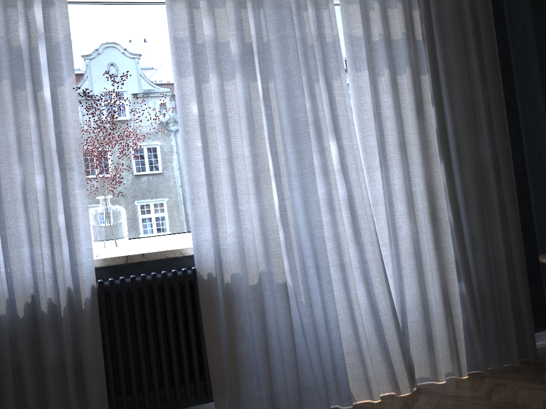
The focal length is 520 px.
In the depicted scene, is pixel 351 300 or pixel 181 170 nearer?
pixel 351 300

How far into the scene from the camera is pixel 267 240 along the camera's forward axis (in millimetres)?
2443

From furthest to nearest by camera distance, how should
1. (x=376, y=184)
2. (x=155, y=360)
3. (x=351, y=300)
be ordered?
(x=376, y=184) → (x=351, y=300) → (x=155, y=360)

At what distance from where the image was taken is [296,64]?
253 cm

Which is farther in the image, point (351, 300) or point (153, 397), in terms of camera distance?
point (351, 300)

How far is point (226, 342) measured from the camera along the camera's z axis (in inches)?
92.4

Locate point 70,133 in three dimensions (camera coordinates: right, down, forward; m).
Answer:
(-0.87, -0.30, 2.24)

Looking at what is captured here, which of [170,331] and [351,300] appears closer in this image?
[170,331]

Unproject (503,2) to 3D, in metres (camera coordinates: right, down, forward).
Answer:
(1.40, -1.23, 3.21)

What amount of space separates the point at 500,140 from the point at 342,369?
59.0 inches

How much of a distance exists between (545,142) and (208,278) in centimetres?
208

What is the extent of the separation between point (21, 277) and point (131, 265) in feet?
1.59

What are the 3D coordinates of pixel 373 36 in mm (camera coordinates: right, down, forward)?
(512, -853, 2678)

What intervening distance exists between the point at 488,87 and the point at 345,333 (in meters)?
1.55

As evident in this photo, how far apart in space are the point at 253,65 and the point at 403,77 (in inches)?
31.7

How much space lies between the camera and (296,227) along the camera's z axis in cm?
248

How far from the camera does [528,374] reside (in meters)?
2.62

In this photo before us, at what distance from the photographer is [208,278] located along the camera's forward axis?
2.38 metres

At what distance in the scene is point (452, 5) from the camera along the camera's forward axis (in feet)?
9.31

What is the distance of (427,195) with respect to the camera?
2.75 meters

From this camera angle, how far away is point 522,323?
2.85m

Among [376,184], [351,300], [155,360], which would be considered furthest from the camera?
[376,184]

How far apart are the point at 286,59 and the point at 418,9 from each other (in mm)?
842
